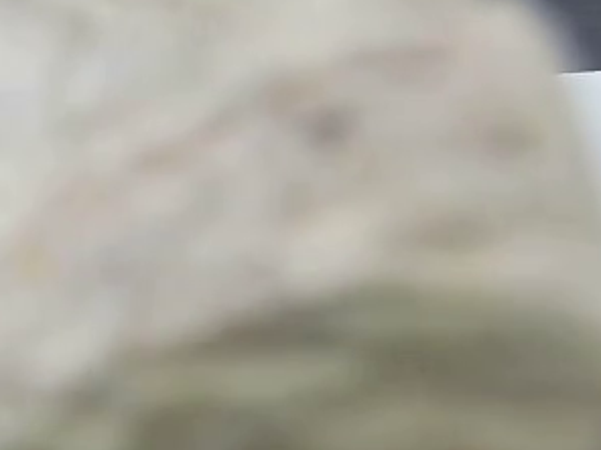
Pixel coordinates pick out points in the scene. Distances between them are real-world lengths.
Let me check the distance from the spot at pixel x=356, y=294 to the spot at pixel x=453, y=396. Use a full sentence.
A straight line from the spot at pixel x=356, y=294 to the spot at pixel x=453, y=396 would be 1.3 cm long.
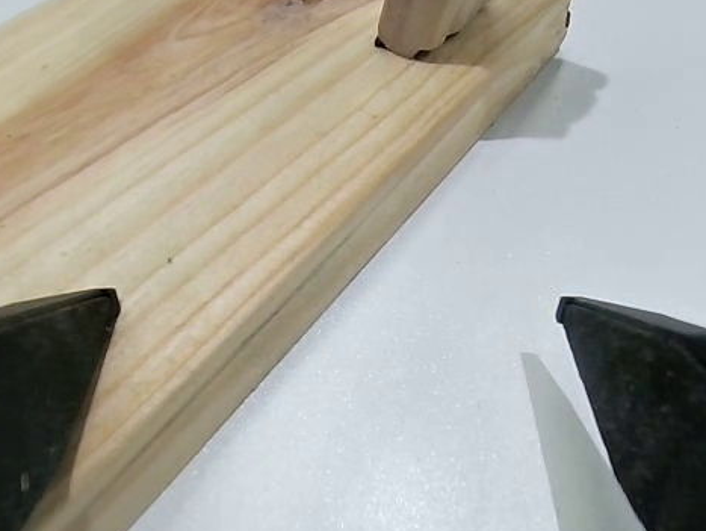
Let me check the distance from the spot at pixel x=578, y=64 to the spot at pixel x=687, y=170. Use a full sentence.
A straight line from the spot at pixel x=578, y=64 to the spot at pixel x=687, y=170 would be 5.6 cm long.
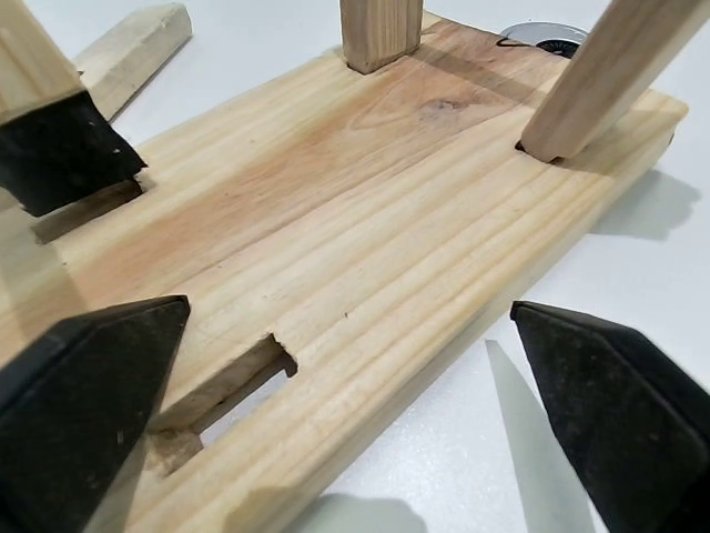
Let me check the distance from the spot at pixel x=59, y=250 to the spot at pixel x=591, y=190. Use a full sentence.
A straight line from the spot at pixel x=59, y=250 to the spot at pixel x=591, y=190 would be 17.9 cm long.
